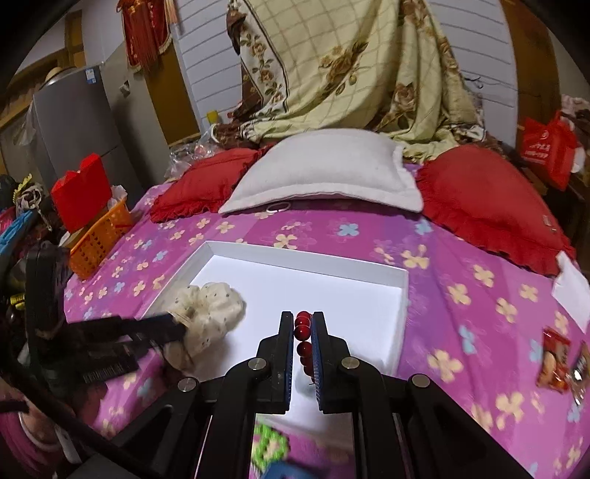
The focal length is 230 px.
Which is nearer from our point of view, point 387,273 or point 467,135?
point 387,273

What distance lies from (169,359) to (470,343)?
13.65 inches

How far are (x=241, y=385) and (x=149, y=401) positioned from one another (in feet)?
0.893

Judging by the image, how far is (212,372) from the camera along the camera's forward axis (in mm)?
238

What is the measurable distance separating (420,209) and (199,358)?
409 mm

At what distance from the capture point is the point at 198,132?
1.141 metres

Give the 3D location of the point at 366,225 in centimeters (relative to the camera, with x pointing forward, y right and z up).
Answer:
(38.6, 12.3, 6.4)

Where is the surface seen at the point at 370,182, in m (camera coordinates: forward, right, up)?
(0.372, 0.130, 0.140)

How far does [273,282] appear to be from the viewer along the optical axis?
328mm

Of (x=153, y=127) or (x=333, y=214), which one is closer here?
(x=333, y=214)

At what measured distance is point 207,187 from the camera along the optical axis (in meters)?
0.545

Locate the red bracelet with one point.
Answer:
[303, 330]

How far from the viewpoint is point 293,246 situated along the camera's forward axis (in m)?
0.381

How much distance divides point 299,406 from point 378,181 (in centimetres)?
36.5

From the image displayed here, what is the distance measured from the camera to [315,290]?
0.990 ft

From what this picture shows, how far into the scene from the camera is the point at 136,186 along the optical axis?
123.5 cm

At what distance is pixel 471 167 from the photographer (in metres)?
0.328

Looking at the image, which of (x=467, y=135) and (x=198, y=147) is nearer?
(x=467, y=135)
